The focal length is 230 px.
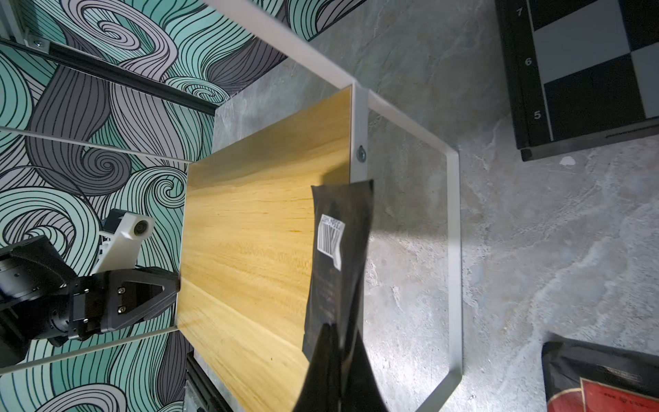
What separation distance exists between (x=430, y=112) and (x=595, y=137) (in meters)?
0.134

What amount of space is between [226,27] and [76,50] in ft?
1.315

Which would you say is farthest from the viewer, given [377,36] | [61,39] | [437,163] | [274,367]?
[61,39]

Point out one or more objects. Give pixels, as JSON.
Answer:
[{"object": "black barcode tea bag", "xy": [339, 249]}]

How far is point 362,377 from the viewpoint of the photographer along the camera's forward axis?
6.7 cm

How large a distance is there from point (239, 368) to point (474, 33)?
355 mm

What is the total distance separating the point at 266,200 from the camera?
0.576 feet

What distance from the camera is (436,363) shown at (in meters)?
0.232

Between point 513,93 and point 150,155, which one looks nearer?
point 513,93

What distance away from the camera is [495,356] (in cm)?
20.1

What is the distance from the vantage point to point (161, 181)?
0.669m

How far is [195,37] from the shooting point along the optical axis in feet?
1.549

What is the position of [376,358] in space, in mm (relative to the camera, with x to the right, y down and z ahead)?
(49, 174, 277)

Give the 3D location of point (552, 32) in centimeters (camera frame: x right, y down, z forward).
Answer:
(15.3, -11.2, 16.3)

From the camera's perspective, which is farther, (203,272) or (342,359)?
(203,272)

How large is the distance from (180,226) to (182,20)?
503 mm

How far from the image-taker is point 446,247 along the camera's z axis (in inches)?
9.20

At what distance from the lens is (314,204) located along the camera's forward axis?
12.6 cm
